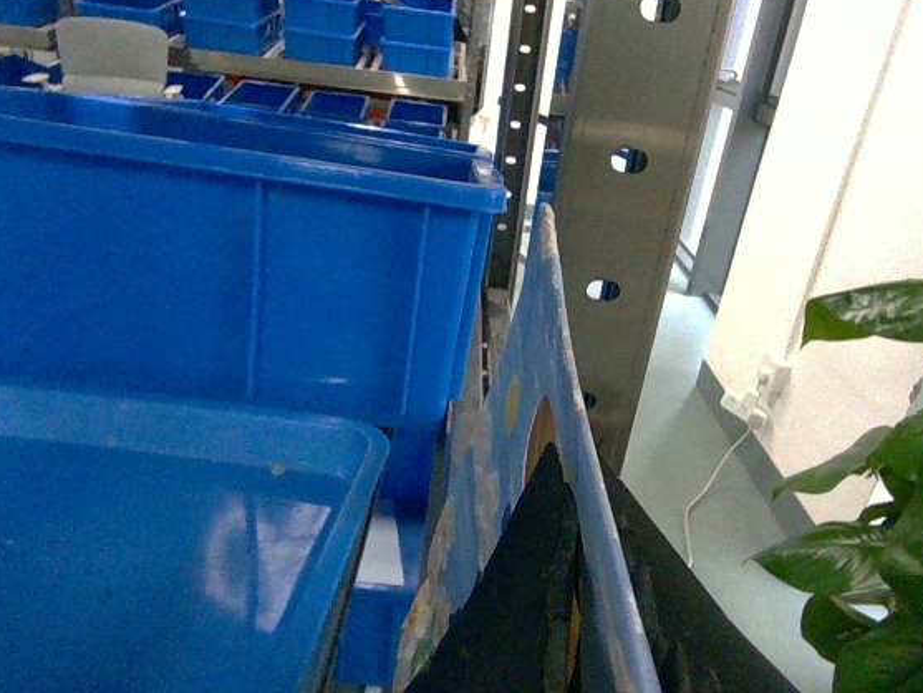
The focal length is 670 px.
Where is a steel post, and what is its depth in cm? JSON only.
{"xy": [657, 146], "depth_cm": 23.9}
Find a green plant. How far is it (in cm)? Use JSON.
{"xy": [913, 445], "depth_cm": 88.8}
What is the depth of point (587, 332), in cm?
26.8
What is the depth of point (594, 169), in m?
0.241
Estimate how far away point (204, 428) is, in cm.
40.2
